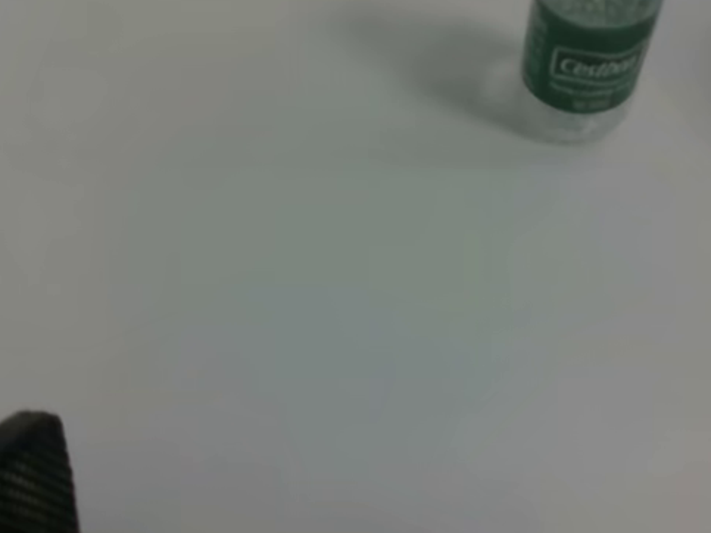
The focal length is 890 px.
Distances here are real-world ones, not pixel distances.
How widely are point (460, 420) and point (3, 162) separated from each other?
0.843ft

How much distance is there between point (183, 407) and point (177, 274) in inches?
2.63

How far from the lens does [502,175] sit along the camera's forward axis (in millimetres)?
432

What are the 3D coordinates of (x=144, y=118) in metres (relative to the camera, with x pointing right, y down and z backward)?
(-0.107, -0.075, -0.459)

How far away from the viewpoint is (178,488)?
34.7 centimetres

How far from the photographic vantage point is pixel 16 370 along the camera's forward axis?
381 millimetres

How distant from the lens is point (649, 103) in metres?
0.46

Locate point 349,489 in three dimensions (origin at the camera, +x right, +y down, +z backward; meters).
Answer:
(-0.002, 0.086, -0.344)

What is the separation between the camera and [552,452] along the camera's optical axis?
34.9cm

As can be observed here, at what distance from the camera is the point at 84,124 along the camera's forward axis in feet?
1.50

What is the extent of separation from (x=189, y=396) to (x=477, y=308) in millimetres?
129

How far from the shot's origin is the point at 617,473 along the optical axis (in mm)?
343

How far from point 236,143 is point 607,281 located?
19.2 cm

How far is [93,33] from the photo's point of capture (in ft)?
1.62

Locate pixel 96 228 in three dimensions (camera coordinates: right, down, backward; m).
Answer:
(-0.121, -0.018, -0.422)

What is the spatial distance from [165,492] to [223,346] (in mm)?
66

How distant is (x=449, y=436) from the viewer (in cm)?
35.5

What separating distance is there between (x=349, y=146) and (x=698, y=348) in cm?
18.8
